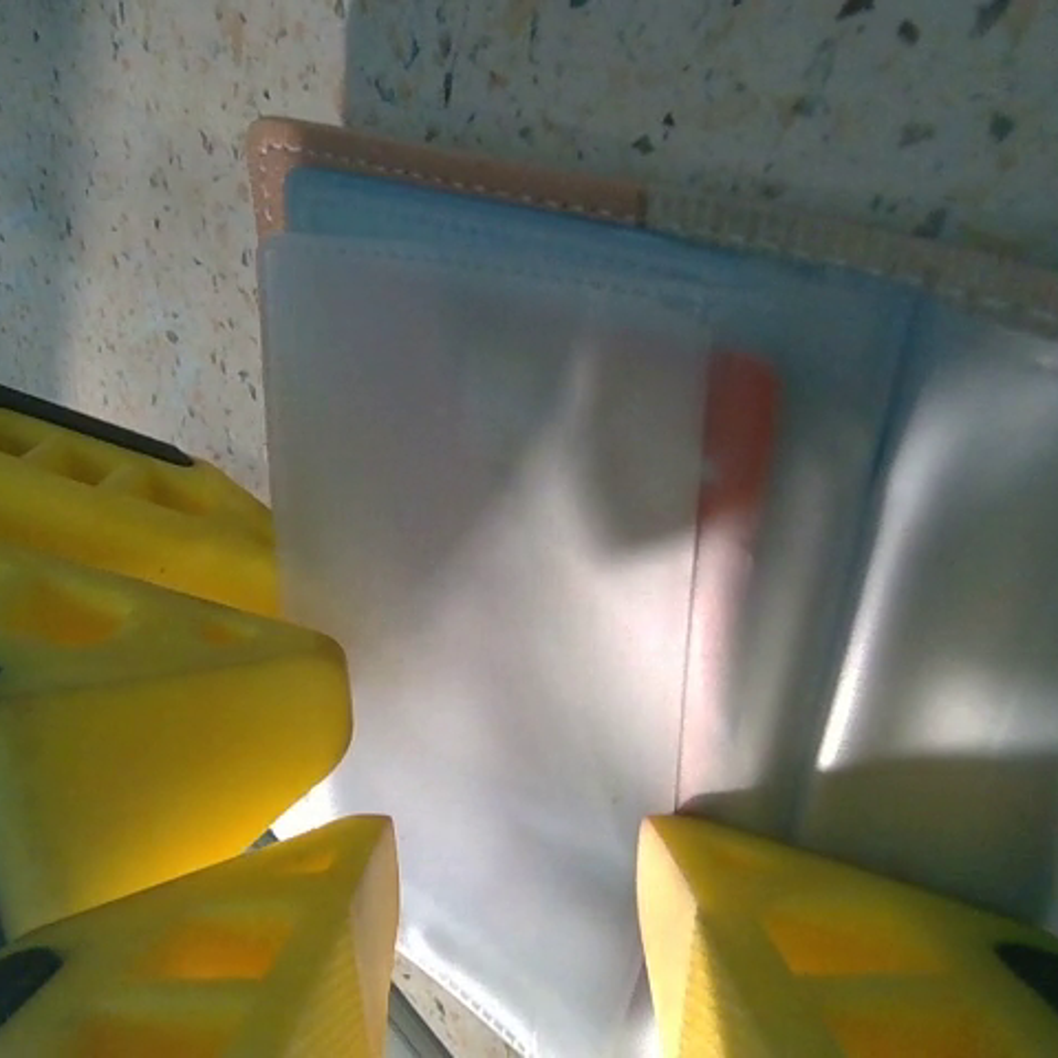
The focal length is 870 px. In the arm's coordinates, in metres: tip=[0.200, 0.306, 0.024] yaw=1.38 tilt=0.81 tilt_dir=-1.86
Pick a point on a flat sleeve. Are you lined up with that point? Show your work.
Flat sleeve: at (483, 574)
Spot straight below the gripper: (578, 817)
Offset right in the image ≈ -0.013 m
Offset up in the image ≈ 0.027 m
Image right, in the arm's axes = (cos(yaw), sin(yaw)) = (cos(1.38), sin(1.38)) = (0.190, 0.982)
Image up, in the arm's axes = (-sin(yaw), cos(yaw)) = (-0.982, 0.190)
Move = offset right · image right + offset up · image up = -0.013 · (0.190, 0.982) + 0.027 · (-0.982, 0.190) = (-0.029, -0.008) m
New position = tip + move = (0.200, 0.306) + (-0.029, -0.008) = (0.171, 0.298) m
Distance to move = √((-0.029)² + (-0.008)²) = 0.030 m
Lined up (within 0.02 m)? 0.030 ≥ 0.02, so no
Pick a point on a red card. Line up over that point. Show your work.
Red card: at (737, 430)
Spot straight below the gripper: (578, 817)
Offset right in the image ≈ 0.016 m
Offset up in the image ≈ 0.048 m
Image right, in the arm's axes = (cos(yaw), sin(yaw)) = (cos(1.38), sin(1.38)) = (0.190, 0.982)
Image up, in the arm's axes = (-sin(yaw), cos(yaw)) = (-0.982, 0.190)
Move = offset right · image right + offset up · image up = 0.016 · (0.190, 0.982) + 0.048 · (-0.982, 0.190) = (-0.044, 0.025) m
New position = tip + move = (0.200, 0.306) + (-0.044, 0.025) = (0.156, 0.331) m
Distance to move = √((-0.044)² + 0.025²) = 0.051 m
Lined up already (within 0.02 m)? 0.051 ≥ 0.02, so no
